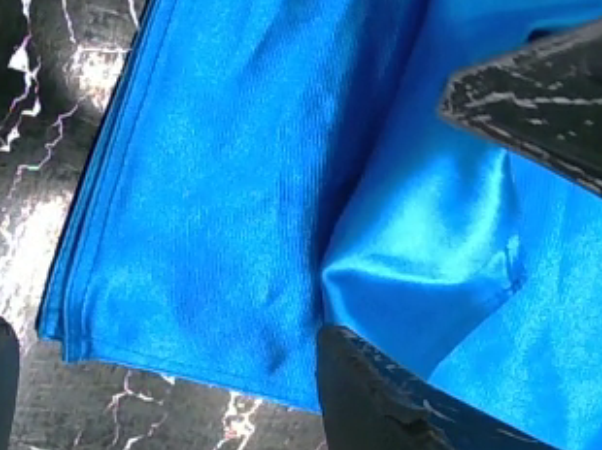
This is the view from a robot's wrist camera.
Please determine whether the point at [6, 181] is closer to the camera than the point at [309, 425]. Write 1 for yes and 0 for no. 1
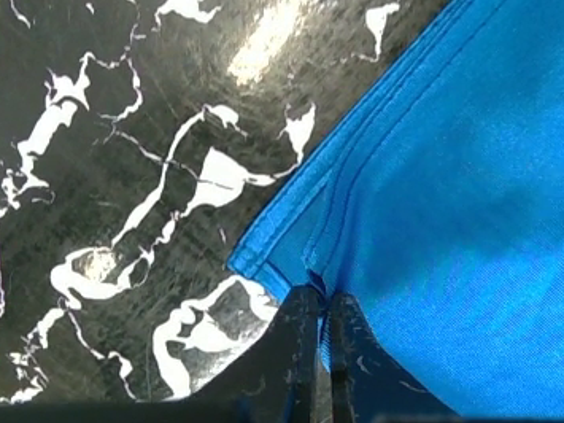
Please determine whether the point at [84, 377] is closer to the camera than the point at [556, 5]. Write 1 for yes and 0 for no. 0
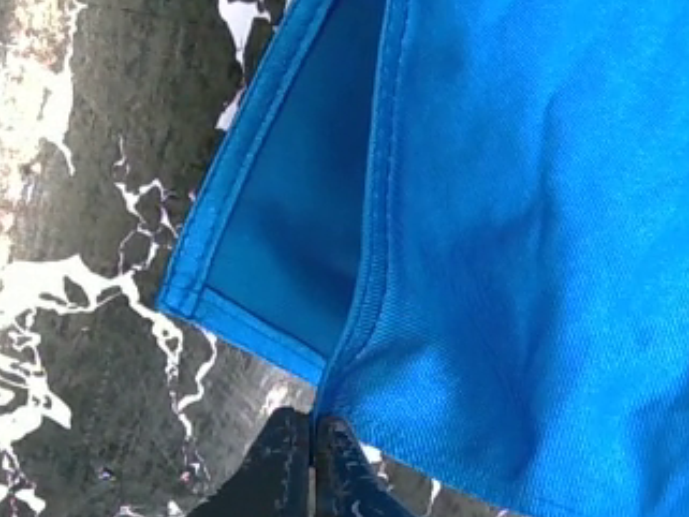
Please determine whether the point at [681, 481] is closer to the camera than the point at [428, 241]. Write 1 for yes and 0 for no. 0
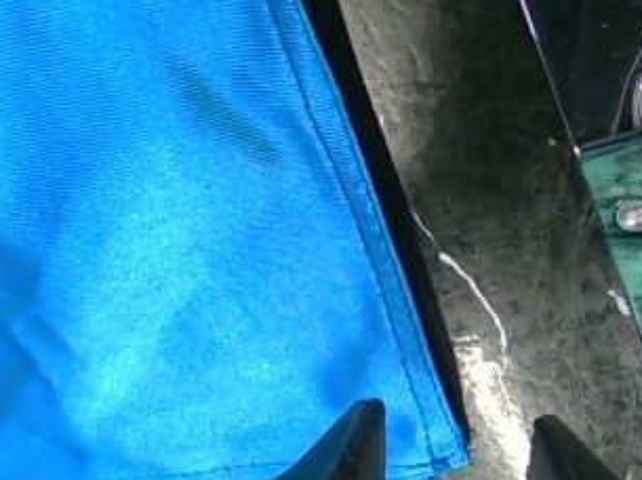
Please determine whether the point at [407, 474] is closer to the camera than the point at [289, 209]. Write 1 for yes and 0 for no. 0
